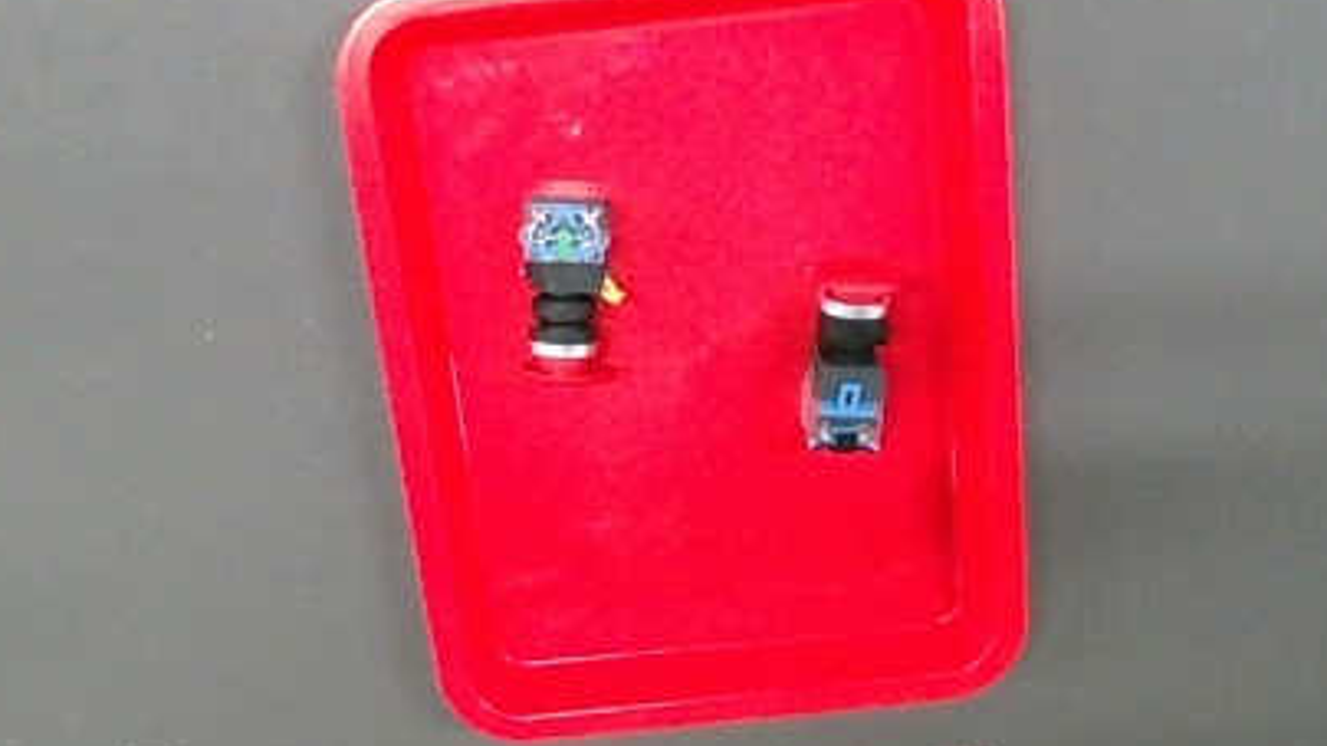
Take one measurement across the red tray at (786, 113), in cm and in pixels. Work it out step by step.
Physical size ≈ 26.3 cm
Edge pixels: (388, 374), (1011, 304)
Size in the image = sqrt((1011 - 388)^2 + (374 - 304)^2) = 627 px
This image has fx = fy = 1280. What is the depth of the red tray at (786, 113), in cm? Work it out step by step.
Distance = focal length * physical size / size in the image = 1280 * 26.3 / 627 = 53.7 cm
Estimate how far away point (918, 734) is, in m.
0.61
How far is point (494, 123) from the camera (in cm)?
53.6
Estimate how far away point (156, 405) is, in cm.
56.8
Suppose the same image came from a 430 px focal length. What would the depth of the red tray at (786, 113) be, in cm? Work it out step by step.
Distance = focal length * physical size / size in the image = 430 * 26.3 / 627 = 18.0 cm
